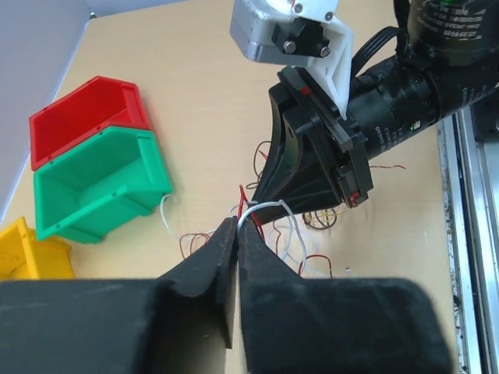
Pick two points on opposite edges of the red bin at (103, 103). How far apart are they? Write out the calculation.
Actual size ≈ 18.3 cm
Opposite edges: (30, 135), (139, 97)
Size in pixels = √((139 − 30)² + (135 − 97)²) = 115 px
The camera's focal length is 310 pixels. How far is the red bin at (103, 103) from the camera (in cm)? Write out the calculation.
Depth = focal length × actual size ÷ size in pixels = 310 × 18.3 ÷ 115 = 49.3 cm
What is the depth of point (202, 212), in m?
0.44
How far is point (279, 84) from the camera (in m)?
0.20
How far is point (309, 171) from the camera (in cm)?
22.0
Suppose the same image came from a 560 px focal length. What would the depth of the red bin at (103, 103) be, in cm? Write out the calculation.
Depth = focal length × actual size ÷ size in pixels = 560 × 18.3 ÷ 115 = 89.1 cm
